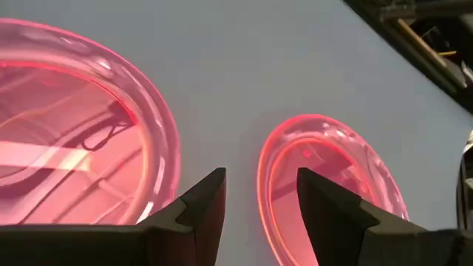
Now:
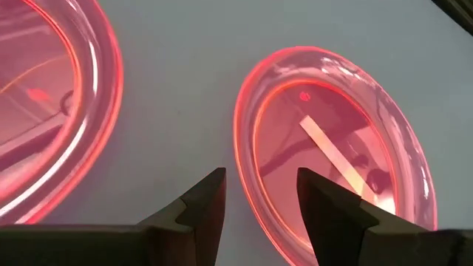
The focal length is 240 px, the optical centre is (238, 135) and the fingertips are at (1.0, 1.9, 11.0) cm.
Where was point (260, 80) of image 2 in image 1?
[277, 139]
